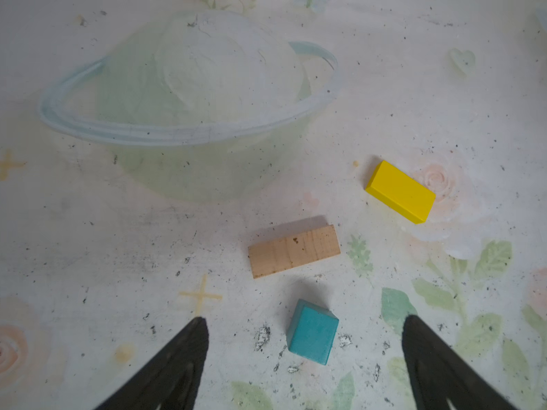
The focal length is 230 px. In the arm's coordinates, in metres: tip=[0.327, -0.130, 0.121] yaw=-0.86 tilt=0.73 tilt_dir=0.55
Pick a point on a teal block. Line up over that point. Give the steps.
Teal block: at (312, 336)
Going straight down, the gripper lands at: (286, 296)
Gap right in the picture ≈ 0.017 m
Gap up in the picture ≈ -0.023 m
Picture right, in the arm's axes = (cos(yaw), sin(yaw)) = (cos(-0.86), sin(-0.86)) = (0.652, -0.758)
Picture up, in the arm's axes = (-sin(yaw), cos(yaw)) = (0.758, 0.652)
Move = gap right · picture right + gap up · picture up = 0.017 · (0.652, -0.758) + (-0.023) · (0.758, 0.652) = (-0.006, -0.028) m
Goal = tip + move = (0.327, -0.130) + (-0.006, -0.028) = (0.321, -0.158) m
Distance to move = √((-0.006)² + (-0.028)²) = 0.029 m
Lined up before moving (within 0.02 m)? 0.029 ≥ 0.02, so no
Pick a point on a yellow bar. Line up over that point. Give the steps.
Yellow bar: at (400, 191)
Going straight down, the gripper lands at: (286, 296)
Gap right in the picture ≈ 0.104 m
Gap up in the picture ≈ 0.086 m
Picture right, in the arm's axes = (cos(yaw), sin(yaw)) = (cos(-0.86), sin(-0.86)) = (0.652, -0.758)
Picture up, in the arm's axes = (-sin(yaw), cos(yaw)) = (0.758, 0.652)
Move = gap right · picture right + gap up · picture up = 0.104 · (0.652, -0.758) + 0.086 · (0.758, 0.652) = (0.133, -0.023) m
Goal = tip + move = (0.327, -0.130) + (0.133, -0.023) = (0.460, -0.153) m
Distance to move = √(0.133² + (-0.023)²) = 0.135 m
Lined up before moving (within 0.02 m)? 0.135 ≥ 0.02, so no
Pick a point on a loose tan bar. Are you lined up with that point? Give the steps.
Loose tan bar: at (293, 250)
Going straight down, the gripper lands at: (286, 296)
Gap right in the picture ≈ 0.005 m
Gap up in the picture ≈ 0.034 m
Picture right, in the arm's axes = (cos(yaw), sin(yaw)) = (cos(-0.86), sin(-0.86)) = (0.652, -0.758)
Picture up, in the arm's axes = (-sin(yaw), cos(yaw)) = (0.758, 0.652)
Move = gap right · picture right + gap up · picture up = 0.005 · (0.652, -0.758) + 0.034 · (0.758, 0.652) = (0.029, 0.018) m
Goal = tip + move = (0.327, -0.130) + (0.029, 0.018) = (0.356, -0.112) m
Distance to move = √(0.029² + 0.018²) = 0.034 m
Lined up (within 0.02 m)? 0.034 ≥ 0.02, so no
